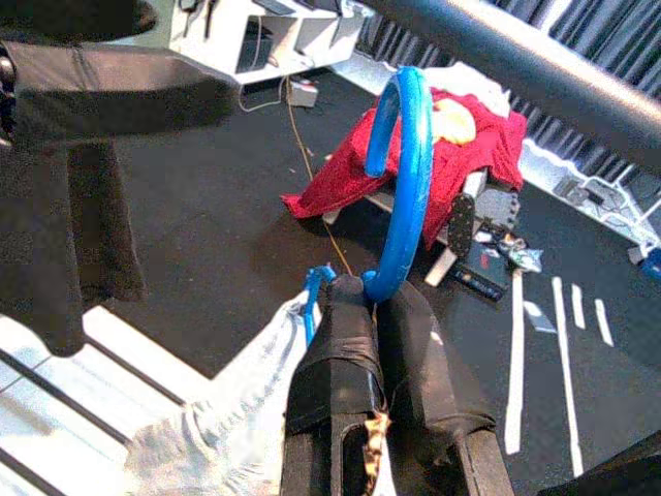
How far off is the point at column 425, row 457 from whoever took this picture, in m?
0.060 meters.

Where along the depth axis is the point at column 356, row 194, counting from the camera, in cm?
126.9 centimeters.

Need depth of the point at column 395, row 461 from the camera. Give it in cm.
6.7 centimeters.

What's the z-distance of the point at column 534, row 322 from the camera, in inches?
59.3 inches.

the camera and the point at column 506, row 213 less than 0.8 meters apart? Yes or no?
No.

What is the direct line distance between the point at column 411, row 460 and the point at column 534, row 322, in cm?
163.8 centimeters.

